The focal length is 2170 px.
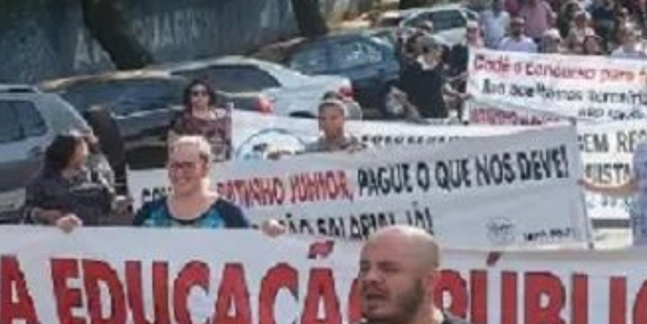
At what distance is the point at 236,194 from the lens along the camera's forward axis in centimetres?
1327

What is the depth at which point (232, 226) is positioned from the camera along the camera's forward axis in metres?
9.40

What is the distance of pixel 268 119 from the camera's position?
694 inches

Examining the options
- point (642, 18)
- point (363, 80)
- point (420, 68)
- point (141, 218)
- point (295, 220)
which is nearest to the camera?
point (141, 218)

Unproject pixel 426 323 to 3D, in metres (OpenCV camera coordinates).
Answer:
(0.26, 0.41, 5.46)

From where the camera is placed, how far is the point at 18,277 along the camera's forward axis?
1015cm

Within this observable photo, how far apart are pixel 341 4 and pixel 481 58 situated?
32.1 meters

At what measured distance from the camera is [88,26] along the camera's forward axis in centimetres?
3294

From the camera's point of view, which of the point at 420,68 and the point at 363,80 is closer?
the point at 420,68

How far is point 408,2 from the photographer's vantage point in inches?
2023

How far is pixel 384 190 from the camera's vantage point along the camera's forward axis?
42.8 feet

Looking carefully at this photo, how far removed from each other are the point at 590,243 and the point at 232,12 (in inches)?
1233

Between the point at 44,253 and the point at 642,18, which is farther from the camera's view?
the point at 642,18

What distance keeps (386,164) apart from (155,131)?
9.64m

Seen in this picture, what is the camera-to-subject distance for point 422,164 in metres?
13.1

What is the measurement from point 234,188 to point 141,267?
3523 mm

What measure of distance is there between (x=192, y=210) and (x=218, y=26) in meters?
33.4

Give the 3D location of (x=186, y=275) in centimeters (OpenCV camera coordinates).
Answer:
(-61, 51, 973)

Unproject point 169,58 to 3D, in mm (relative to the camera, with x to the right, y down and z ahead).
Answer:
(-2792, -1882, 39215)

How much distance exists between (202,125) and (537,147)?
3.01 m

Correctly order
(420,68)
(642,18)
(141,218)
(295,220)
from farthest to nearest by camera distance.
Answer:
1. (642,18)
2. (420,68)
3. (295,220)
4. (141,218)

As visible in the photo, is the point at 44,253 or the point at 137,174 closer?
the point at 44,253

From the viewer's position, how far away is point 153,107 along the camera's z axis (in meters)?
22.6
